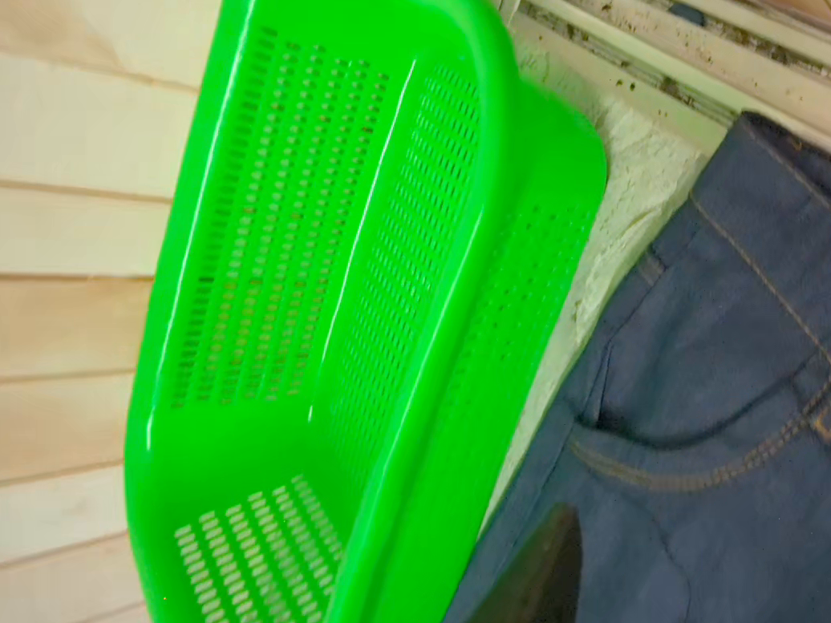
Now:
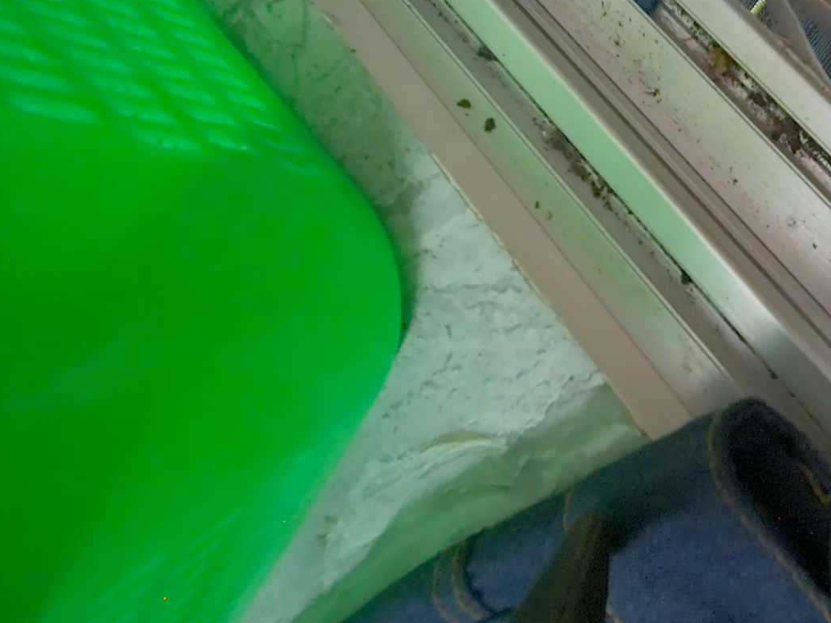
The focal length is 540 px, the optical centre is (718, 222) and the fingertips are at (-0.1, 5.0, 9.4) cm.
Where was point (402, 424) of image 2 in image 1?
[612, 227]
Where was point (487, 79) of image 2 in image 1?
[627, 72]
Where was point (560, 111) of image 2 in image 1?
[665, 66]
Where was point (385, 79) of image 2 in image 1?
[585, 76]
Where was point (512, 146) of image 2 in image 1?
[644, 92]
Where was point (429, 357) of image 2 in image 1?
[619, 187]
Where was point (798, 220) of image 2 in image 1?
[791, 89]
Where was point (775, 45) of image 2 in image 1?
[765, 16]
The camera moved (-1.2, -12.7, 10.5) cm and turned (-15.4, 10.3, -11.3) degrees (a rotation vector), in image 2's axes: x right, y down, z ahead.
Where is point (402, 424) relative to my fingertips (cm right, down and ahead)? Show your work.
Match in image 1: (612, 227)
Lens distortion: small
With the camera's turn undone = (612, 227) rotated by (15.4, -10.3, 11.3) degrees = (516, 42)
Disparity in y = 42 - 424 = -382 px
Pixels from centre = 42 - 222 = -180 px
Depth = (focal length * move down - pixels from centre * move ahead) / disparity = (540 * (-12.7) - (-180) * 10.5) / (-382) = (-6858 - (-1890)) / (-382) = -4968 / (-382) = 13.0 cm
Right of the camera ≈ -7.6 cm
Down from the camera ≈ 4.6 cm
From the fingertips = (right, down, depth) - fingertips = (-7.6, 4.6, 13.0) - (-0.1, 5.0, 9.4) = (-7.5, -0.4, 3.6) cm
Between the fingers? no
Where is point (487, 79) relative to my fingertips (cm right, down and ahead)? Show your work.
Match in image 1: (627, 72)
Lens distortion: small
With the camera's turn undone = (627, 72) rotated by (15.4, -10.3, 11.3) degrees = (557, -142)
Disparity in y = -142 - 79 = -221 px
Pixels from centre = -142 - 222 = -364 px
Depth = (focal length * move down - pixels from centre * move ahead) / disparity = (540 * (-12.7) - (-364) * 10.5) / (-221) = (-6858 - (-3822)) / (-221) = -3036 / (-221) = 13.7 cm
Right of the camera ≈ -5.9 cm
Down from the camera ≈ -3.4 cm
From the fingertips = (right, down, depth) - fingertips = (-5.9, -3.4, 13.7) - (-0.1, 5.0, 9.4) = (-5.8, -8.4, 4.3) cm
Between the fingers? no
